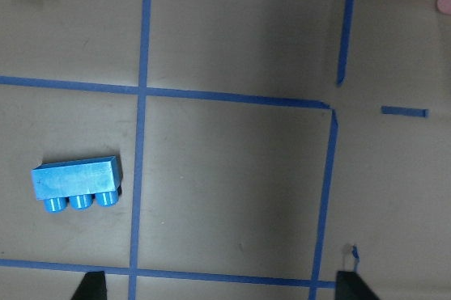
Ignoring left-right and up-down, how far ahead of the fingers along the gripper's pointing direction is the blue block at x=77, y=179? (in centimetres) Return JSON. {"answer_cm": 28.0}
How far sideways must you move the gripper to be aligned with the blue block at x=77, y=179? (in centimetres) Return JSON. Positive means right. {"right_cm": -15.2}
